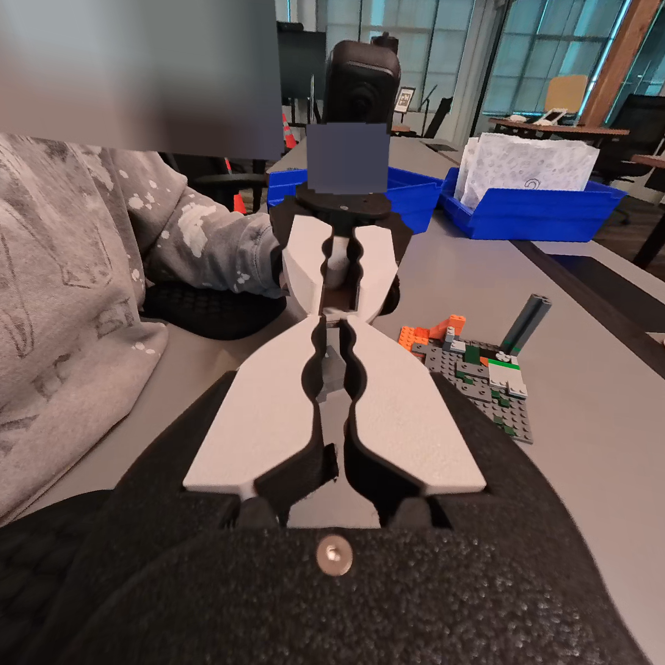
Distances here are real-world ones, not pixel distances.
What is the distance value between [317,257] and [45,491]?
0.24 meters

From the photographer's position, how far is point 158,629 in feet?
0.14

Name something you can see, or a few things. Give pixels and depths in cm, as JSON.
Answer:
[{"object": "dark upright pillar", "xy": [526, 323], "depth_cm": 32.2}, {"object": "thin grey strip", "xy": [331, 370], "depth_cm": 28.1}]

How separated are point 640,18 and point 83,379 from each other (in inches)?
205.12

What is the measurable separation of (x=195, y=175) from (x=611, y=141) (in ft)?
12.22

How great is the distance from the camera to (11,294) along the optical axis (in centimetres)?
18.4

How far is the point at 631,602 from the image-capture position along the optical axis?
0.562 feet

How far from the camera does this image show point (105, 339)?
262mm

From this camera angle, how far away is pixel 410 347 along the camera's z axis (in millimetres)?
347

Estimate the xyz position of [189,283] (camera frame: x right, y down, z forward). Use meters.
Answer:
(-0.182, -0.063, 0.394)

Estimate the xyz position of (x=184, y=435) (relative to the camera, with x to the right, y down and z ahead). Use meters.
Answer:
(-0.036, 0.025, 0.074)

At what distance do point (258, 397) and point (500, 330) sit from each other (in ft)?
1.26

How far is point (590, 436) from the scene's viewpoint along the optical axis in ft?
0.86

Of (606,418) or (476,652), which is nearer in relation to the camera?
(476,652)

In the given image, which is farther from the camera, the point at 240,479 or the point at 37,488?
the point at 37,488

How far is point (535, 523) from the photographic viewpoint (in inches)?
2.21

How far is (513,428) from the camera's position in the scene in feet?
0.86

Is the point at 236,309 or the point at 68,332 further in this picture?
the point at 236,309
